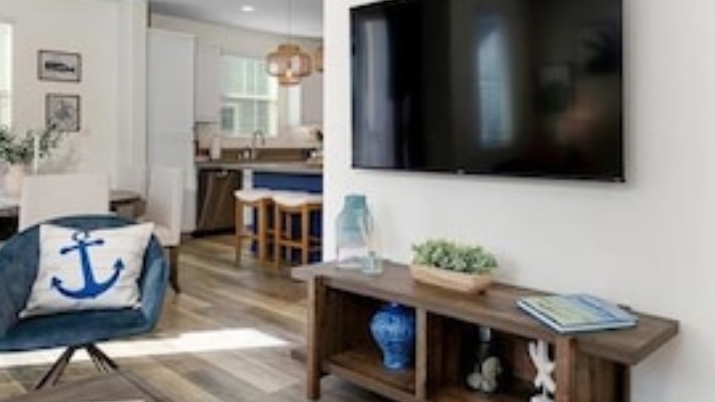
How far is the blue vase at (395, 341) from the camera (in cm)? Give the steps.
Edges: (392, 303), (392, 371)
True span: about 28.3 cm
Apparent span = 371 - 303 = 68 px
Focal length: about 620 px
Depth = focal length * true span / apparent span = 620 * 28.3 / 68 = 258.0 cm
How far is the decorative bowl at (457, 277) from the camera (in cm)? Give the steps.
Edges: (409, 269), (494, 280)
True span: about 32.6 cm
Apparent span = sqrt((494 - 409)^2 + (280 - 269)^2) = 86 px
Depth = focal length * true span / apparent span = 620 * 32.6 / 86 = 235.0 cm
